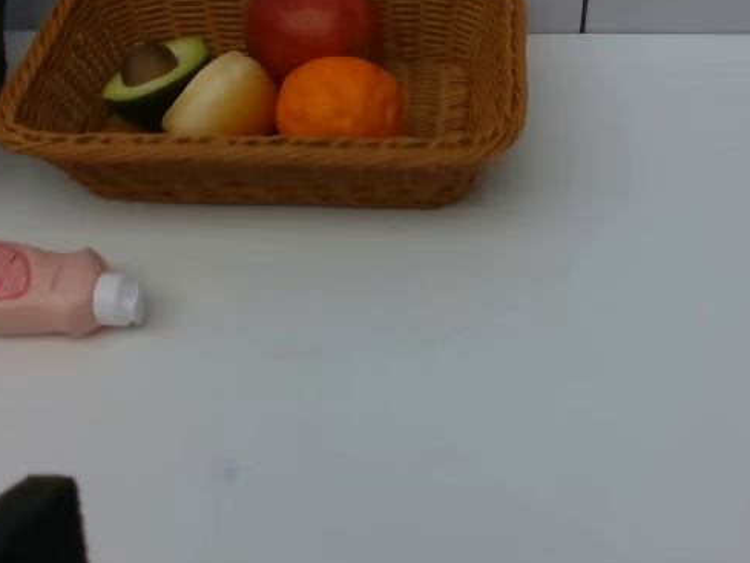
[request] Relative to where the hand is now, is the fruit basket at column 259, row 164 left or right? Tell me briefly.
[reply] left
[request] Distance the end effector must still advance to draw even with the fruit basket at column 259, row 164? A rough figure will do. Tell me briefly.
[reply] It's 38 cm.
